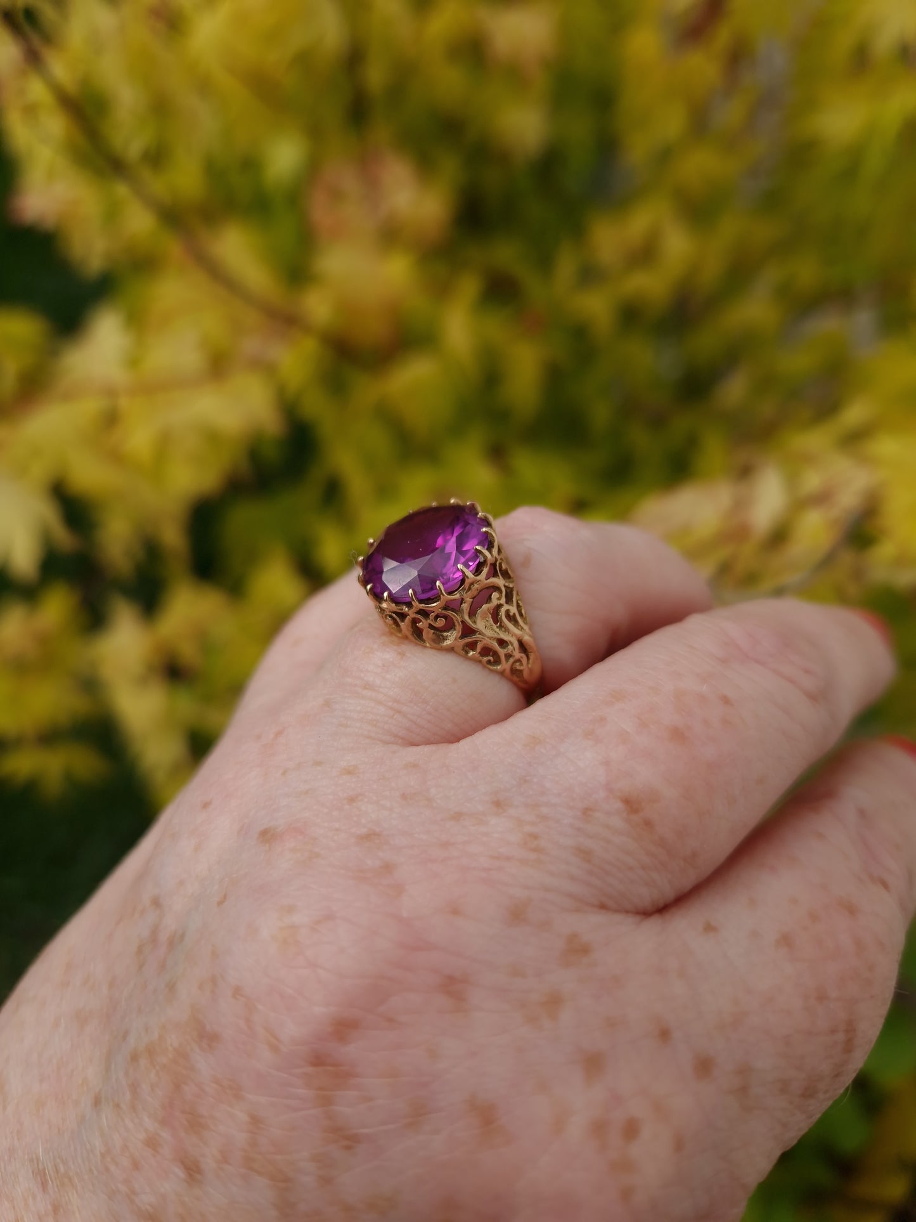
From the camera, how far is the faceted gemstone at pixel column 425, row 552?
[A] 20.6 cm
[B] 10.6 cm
[B]
